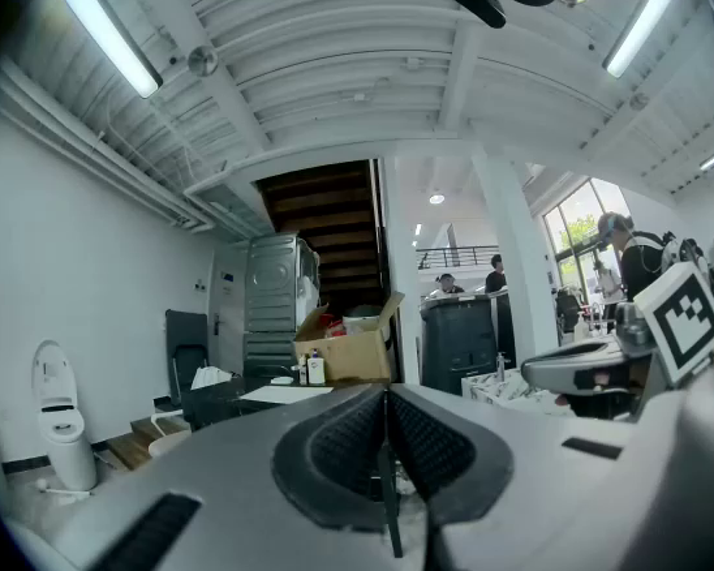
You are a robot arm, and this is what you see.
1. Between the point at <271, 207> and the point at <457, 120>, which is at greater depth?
the point at <271, 207>
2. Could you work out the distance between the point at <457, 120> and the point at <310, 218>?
1.89 m
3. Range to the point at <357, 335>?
1.10 m
